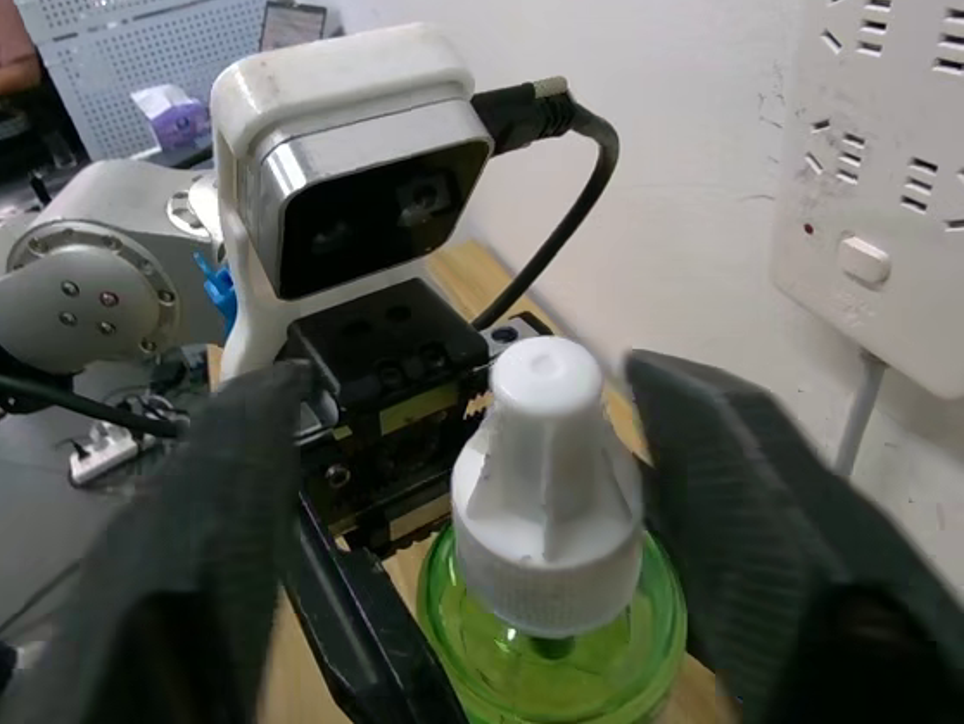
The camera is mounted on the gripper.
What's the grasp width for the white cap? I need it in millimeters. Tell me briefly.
Looks like 27 mm.

